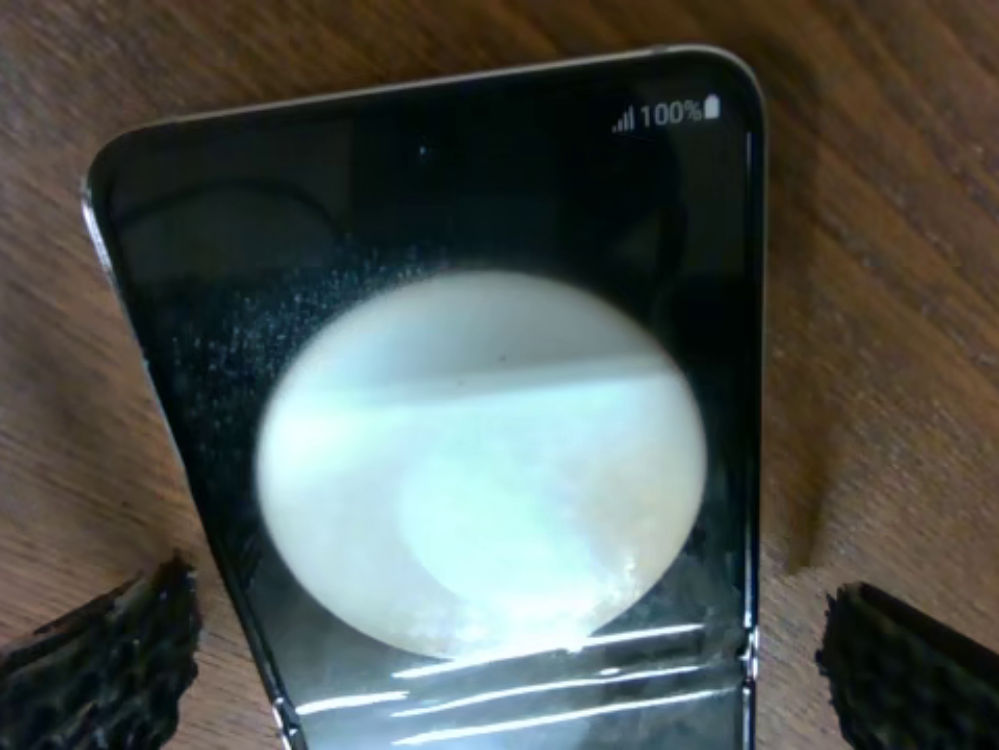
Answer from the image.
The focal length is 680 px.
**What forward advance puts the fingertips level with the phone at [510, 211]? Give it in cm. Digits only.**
0.6

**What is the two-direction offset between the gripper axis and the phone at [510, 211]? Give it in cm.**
0.1 left / 5.5 up

